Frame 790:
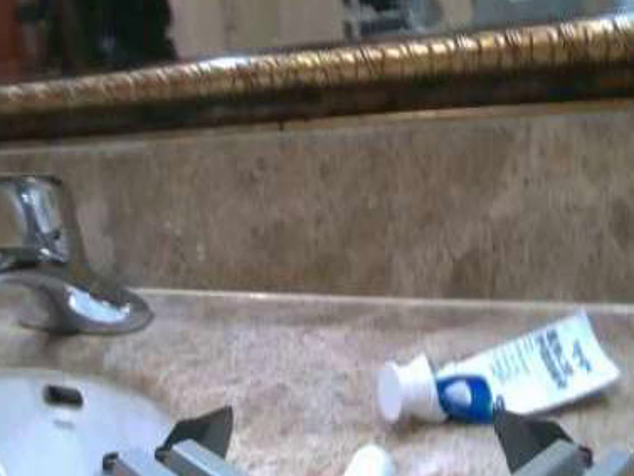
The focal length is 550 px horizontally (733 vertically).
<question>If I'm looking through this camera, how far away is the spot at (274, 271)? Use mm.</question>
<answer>The spot at (274, 271) has a depth from the camera of 548 mm.</answer>
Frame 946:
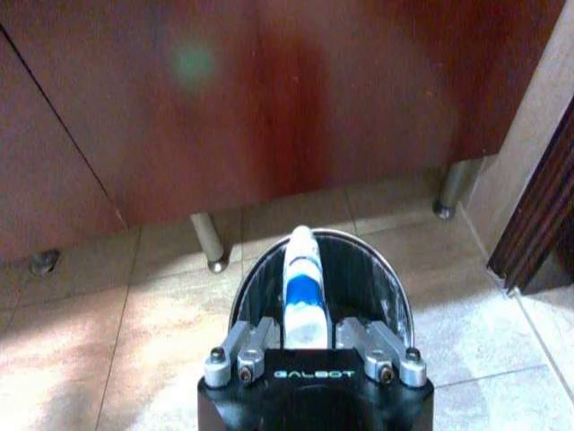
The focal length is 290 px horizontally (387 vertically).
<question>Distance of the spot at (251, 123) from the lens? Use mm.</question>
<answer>By my estimate, the spot at (251, 123) is 488 mm from the camera.</answer>
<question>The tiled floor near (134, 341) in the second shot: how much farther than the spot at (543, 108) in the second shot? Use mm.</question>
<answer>The front-to-back separation from the spot at (543, 108) in the second shot back to the tiled floor near (134, 341) in the second shot is 214 mm.</answer>
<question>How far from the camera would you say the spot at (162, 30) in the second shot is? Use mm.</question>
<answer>The distance from the camera to the spot at (162, 30) in the second shot comes out to 392 mm.</answer>
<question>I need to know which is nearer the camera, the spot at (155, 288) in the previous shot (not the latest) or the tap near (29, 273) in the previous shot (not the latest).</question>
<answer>The spot at (155, 288) in the previous shot (not the latest) and the tap near (29, 273) in the previous shot (not the latest) differ in depth, and the closer of them is the tap near (29, 273) in the previous shot (not the latest).</answer>
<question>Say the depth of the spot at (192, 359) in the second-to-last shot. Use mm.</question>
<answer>The distance from the camera to the spot at (192, 359) in the second-to-last shot is 467 mm.</answer>
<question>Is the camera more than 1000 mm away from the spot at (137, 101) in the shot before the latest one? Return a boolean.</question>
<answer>False</answer>
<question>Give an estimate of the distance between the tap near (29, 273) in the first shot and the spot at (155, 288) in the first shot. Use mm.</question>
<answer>As the crow flies, the tap near (29, 273) in the first shot to the spot at (155, 288) in the first shot is 142 mm.</answer>
